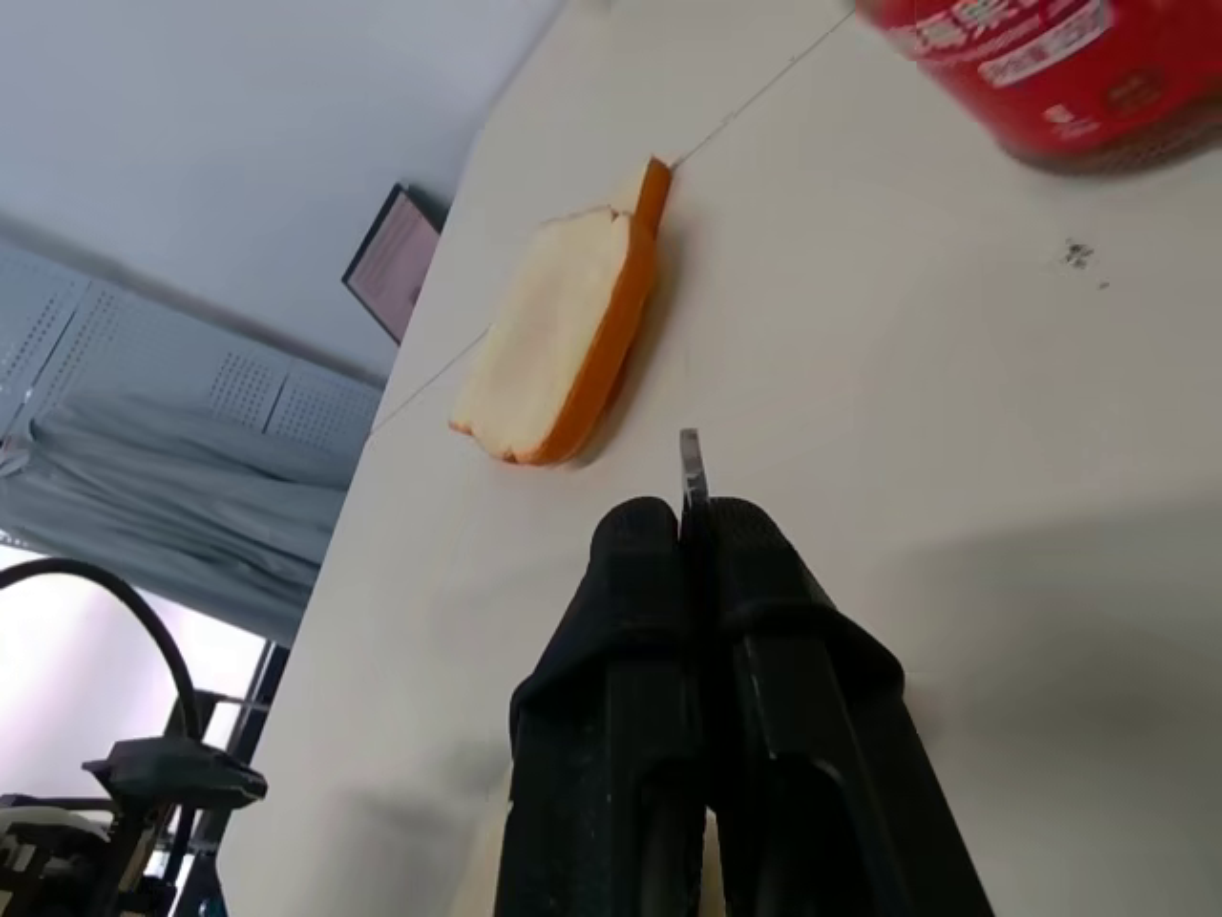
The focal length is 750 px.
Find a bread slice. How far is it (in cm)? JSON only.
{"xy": [558, 342], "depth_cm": 28.5}
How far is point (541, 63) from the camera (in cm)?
65.9
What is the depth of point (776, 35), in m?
0.28
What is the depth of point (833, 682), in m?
0.06
